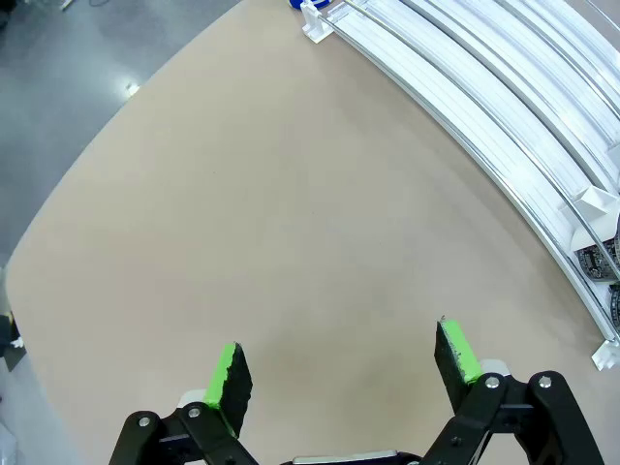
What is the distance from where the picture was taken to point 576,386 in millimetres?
199

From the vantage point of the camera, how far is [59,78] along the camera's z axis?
5.237 ft

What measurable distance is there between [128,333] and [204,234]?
120 millimetres

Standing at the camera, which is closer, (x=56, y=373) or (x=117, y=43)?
(x=56, y=373)

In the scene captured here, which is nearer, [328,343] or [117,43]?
[328,343]

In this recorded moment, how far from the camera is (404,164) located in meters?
0.247

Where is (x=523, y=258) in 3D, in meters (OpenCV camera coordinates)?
(0.155, 0.016, 0.221)

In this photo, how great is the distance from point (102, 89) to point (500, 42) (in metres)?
1.843

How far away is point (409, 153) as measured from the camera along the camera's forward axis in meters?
0.247

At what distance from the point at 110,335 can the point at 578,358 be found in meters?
0.403

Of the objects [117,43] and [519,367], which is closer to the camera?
[519,367]

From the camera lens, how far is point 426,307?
232 millimetres

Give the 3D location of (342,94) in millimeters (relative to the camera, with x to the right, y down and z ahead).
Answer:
(27, -113, 263)

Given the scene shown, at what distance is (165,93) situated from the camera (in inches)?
11.85

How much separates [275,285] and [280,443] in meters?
0.127

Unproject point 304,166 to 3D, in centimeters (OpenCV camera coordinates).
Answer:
(-0.3, -5.3, 26.2)

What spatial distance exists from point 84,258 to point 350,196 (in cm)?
26.4

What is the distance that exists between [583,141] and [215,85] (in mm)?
317

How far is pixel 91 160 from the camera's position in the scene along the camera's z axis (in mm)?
313

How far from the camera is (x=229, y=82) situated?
0.286 metres

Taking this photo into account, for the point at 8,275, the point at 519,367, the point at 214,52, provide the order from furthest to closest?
the point at 8,275, the point at 214,52, the point at 519,367

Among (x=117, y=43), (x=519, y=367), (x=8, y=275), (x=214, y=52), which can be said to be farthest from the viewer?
(x=117, y=43)

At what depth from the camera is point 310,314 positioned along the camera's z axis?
0.249m
